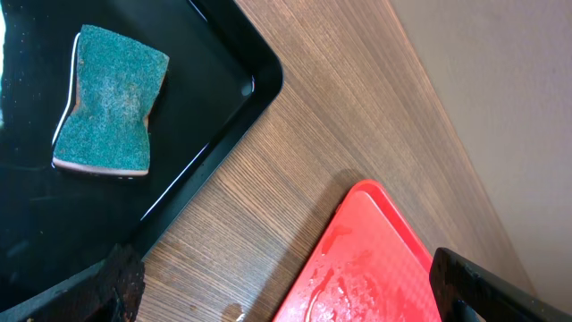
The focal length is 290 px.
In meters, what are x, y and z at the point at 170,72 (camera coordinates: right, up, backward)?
(-0.097, 0.074, -0.239)

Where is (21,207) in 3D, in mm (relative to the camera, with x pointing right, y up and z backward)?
(-171, -29, -184)

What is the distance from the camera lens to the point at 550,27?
347 mm

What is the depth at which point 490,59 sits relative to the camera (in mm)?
411

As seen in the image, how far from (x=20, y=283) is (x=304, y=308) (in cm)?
24.5

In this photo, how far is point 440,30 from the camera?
419 mm

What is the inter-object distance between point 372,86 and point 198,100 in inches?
9.76

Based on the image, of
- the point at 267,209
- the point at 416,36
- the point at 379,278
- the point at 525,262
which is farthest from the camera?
the point at 525,262

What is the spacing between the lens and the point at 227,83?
0.268m

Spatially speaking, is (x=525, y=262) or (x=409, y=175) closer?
(x=409, y=175)

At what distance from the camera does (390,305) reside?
0.407m

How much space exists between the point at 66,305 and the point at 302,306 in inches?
11.37

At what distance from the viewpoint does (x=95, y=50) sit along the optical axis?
184 mm

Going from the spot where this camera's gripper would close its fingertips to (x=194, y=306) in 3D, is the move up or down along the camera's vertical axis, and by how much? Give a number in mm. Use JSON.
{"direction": "down", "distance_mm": 90}

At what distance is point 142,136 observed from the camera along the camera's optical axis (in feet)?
0.660

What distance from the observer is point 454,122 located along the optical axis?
1.726 ft

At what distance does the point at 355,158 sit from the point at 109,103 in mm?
278

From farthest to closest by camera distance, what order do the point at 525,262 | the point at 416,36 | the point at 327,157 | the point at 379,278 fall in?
the point at 525,262
the point at 416,36
the point at 379,278
the point at 327,157

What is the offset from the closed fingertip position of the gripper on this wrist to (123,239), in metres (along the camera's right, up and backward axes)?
(-0.122, -0.024, -0.122)

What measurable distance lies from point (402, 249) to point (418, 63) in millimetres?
294

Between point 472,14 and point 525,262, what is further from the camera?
point 525,262

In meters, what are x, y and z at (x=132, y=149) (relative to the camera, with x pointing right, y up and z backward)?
(-0.105, 0.008, -0.196)

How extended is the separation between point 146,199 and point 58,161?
0.065m

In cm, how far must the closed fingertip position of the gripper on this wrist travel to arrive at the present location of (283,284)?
22.9

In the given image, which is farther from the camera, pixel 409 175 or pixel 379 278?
pixel 409 175

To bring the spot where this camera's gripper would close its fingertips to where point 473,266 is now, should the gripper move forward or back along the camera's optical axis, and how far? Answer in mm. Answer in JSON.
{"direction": "back", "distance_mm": 19}

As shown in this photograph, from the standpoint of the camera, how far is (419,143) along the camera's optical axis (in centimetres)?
46.5
